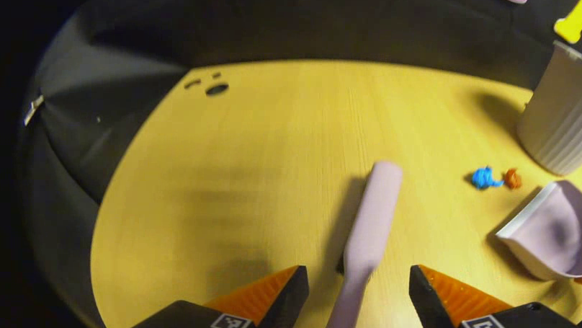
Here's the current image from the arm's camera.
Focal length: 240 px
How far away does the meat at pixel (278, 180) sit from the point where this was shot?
Meat not found.
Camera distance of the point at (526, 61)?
Around 280 millimetres.
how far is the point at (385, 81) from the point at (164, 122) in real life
Around 441 millimetres.
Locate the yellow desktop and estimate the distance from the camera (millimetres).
(256, 177), 282 millimetres
